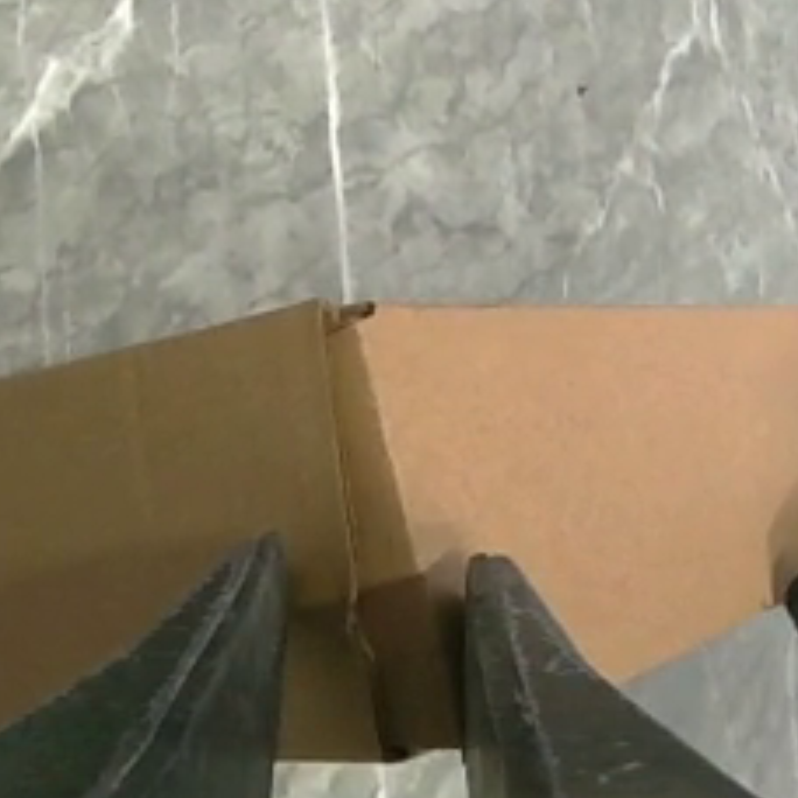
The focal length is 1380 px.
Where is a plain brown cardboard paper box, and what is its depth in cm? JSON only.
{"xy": [656, 460], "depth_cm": 19.9}
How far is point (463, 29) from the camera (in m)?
0.346
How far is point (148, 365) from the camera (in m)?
0.164
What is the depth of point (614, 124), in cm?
40.6
